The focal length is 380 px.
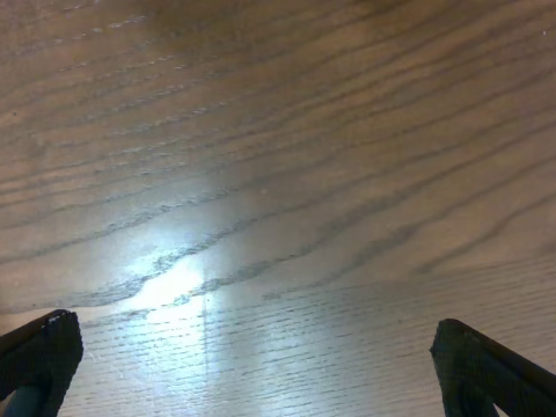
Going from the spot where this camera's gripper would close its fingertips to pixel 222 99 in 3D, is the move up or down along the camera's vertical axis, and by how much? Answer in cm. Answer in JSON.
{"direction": "up", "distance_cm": 8.3}

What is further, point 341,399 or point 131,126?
point 341,399

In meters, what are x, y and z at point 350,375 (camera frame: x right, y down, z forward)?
(0.042, 0.099, 0.224)

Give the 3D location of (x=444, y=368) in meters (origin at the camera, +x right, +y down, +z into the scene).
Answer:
(0.040, 0.039, 0.093)

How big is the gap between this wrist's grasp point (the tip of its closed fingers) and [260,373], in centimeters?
14.0

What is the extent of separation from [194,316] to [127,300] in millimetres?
37

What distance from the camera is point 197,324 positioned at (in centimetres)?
20.6

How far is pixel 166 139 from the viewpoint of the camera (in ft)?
0.56

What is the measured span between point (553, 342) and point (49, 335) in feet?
0.84

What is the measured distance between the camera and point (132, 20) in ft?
0.50

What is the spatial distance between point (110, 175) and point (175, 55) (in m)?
0.06

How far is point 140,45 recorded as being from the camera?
0.509ft

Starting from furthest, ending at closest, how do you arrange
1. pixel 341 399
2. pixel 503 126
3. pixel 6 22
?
pixel 341 399
pixel 503 126
pixel 6 22

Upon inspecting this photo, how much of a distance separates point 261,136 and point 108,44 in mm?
76

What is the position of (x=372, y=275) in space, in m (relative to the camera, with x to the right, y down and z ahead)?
(0.049, 0.035, 0.201)

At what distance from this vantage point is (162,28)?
0.15m

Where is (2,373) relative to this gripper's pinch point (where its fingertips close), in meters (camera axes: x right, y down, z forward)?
(-0.045, -0.003, -0.028)

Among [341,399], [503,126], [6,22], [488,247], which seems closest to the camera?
[6,22]

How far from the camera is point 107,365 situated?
0.21m

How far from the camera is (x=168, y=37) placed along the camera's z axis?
15.5 centimetres

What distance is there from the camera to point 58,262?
18.8 centimetres

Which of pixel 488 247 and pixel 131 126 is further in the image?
pixel 488 247

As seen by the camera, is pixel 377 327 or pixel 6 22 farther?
pixel 377 327

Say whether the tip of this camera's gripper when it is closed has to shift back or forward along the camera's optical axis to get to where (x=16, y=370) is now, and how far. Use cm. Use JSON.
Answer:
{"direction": "back", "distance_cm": 2.4}

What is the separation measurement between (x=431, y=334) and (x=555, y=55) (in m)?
0.15

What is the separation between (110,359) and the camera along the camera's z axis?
0.693 feet
